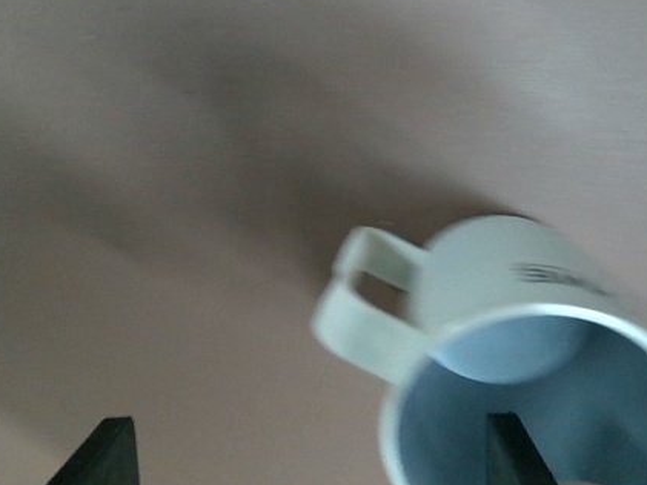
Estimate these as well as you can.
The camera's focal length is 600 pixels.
From the hand's current position, the cup at column 549, row 296 is to the right.
The distance between the camera and the cup at column 549, row 296 comes out to 14.9 centimetres.
Going by the hand-eye camera, the hand must shift toward the cup at column 549, row 296 up.
